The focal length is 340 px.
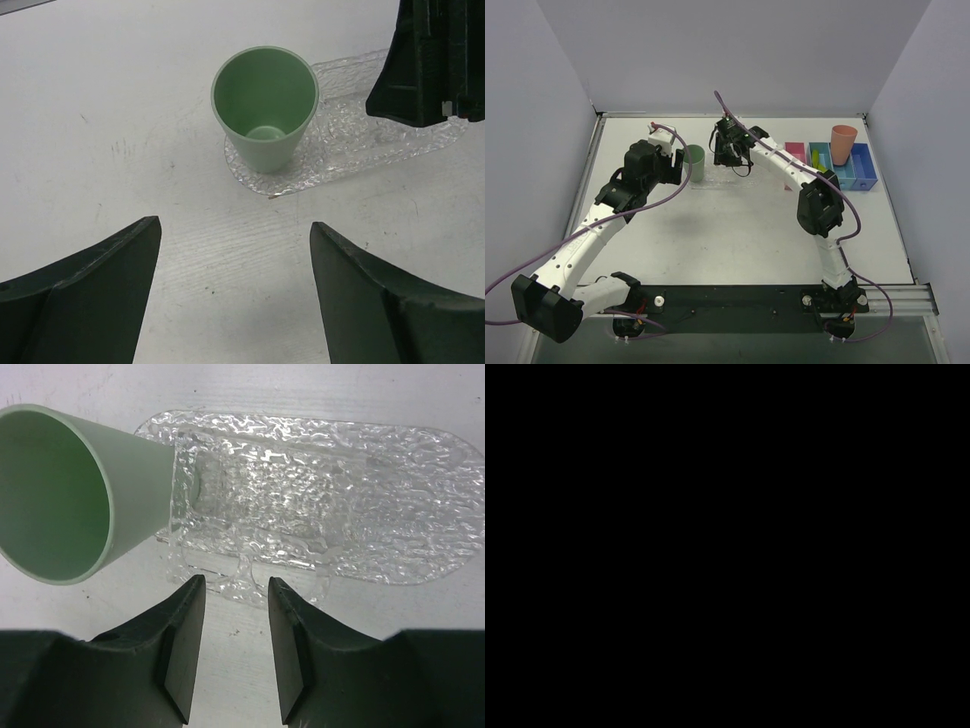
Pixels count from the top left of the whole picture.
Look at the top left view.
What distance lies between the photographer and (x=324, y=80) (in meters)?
0.419

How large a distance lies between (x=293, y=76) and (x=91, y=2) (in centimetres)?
34.2

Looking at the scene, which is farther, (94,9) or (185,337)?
(94,9)

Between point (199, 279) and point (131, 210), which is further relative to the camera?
point (131, 210)

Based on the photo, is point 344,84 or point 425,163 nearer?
point 425,163

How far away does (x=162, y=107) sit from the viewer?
0.427 m

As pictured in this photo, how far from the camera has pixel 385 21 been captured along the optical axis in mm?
435

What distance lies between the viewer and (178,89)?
43.2cm

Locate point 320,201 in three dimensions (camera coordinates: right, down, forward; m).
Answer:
(0.088, 0.022, 0.384)

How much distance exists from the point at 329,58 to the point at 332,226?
208 mm

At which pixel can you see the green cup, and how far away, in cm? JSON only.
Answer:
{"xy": [265, 104], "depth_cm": 36.4}

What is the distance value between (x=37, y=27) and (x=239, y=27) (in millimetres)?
279

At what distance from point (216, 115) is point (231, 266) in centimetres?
17.6

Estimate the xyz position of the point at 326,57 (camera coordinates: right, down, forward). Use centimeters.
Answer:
(10.5, -15.6, 42.8)

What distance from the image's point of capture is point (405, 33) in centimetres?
21.4

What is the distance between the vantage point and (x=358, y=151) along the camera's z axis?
393 millimetres

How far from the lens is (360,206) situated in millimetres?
379

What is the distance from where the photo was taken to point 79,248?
39.0cm
